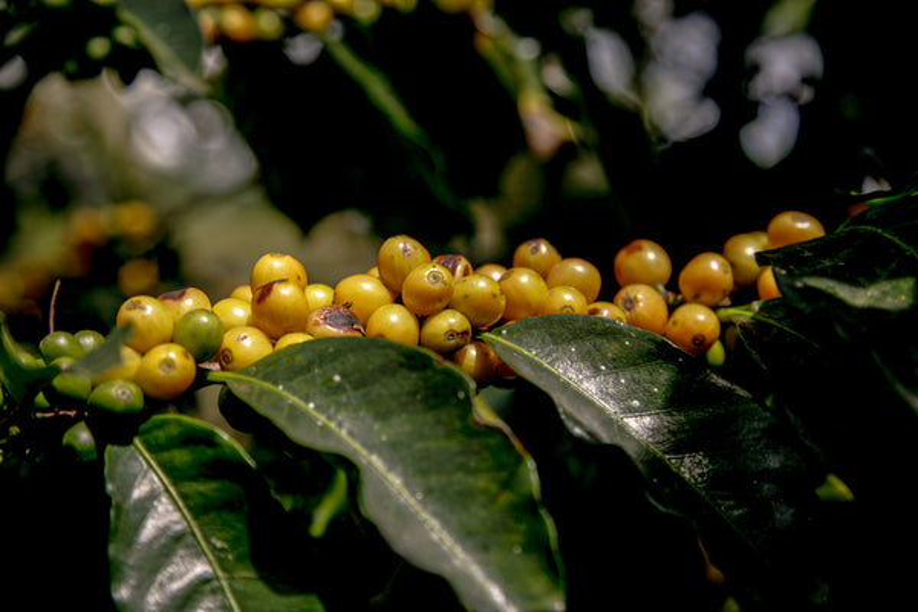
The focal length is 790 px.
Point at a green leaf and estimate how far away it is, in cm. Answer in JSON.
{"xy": [667, 423], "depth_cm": 18.7}
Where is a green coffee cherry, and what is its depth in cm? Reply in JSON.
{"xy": [117, 397], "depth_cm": 17.8}
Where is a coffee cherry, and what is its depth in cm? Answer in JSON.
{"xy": [166, 371], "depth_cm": 18.5}
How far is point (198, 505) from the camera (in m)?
0.183
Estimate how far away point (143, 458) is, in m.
0.184
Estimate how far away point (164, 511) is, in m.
0.181
